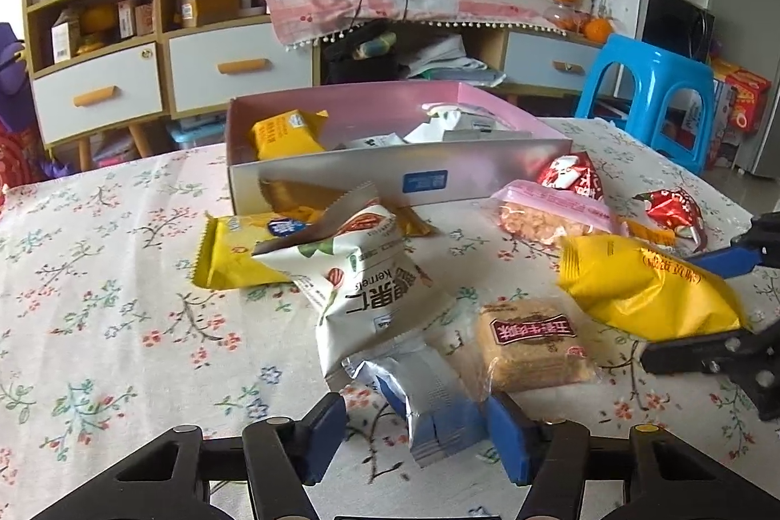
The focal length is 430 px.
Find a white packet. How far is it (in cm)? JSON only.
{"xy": [350, 264], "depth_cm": 16.4}
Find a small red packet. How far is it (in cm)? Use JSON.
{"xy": [674, 210], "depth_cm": 28.6}
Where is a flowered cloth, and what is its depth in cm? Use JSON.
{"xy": [92, 347], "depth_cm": 17.4}
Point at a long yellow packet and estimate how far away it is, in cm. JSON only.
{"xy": [645, 292], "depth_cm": 18.2}
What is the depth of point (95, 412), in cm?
14.6
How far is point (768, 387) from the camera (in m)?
0.122
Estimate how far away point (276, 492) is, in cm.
7.0
